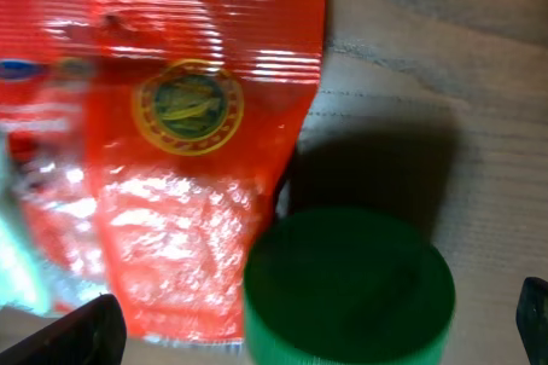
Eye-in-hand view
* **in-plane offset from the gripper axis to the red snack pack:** Left by 5 cm, up by 5 cm.
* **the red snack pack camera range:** 11 cm.
